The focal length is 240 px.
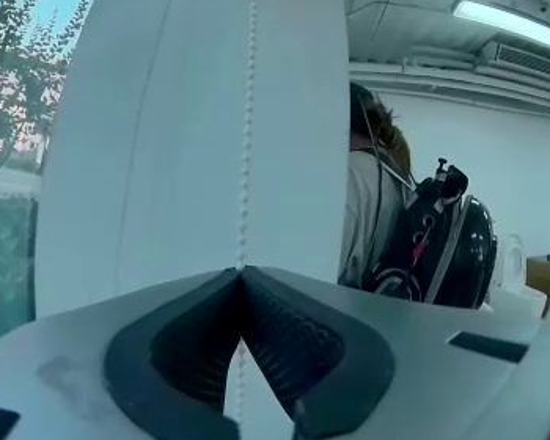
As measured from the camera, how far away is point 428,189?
0.523 m

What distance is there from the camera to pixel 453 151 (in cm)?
249.1

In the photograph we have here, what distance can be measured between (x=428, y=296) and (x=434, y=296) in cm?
1.3

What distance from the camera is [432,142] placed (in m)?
2.490

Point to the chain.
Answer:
(252, 68)

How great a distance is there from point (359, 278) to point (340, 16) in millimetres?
548

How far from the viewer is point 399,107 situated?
97.70 inches

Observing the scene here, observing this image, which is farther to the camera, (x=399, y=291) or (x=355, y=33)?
(x=355, y=33)

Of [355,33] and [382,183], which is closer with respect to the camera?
[382,183]

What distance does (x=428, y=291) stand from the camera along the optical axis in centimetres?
48.7

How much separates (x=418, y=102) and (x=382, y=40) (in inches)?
35.04

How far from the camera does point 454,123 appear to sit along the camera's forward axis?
8.122 ft

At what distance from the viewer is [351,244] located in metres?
0.562

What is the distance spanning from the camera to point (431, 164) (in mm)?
2502

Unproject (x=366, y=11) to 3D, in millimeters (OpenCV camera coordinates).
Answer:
(944, -1818, 1616)

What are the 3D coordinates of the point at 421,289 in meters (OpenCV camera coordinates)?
(0.313, 0.160, 0.497)

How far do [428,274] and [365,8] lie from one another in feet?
7.576

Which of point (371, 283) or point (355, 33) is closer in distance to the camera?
point (371, 283)
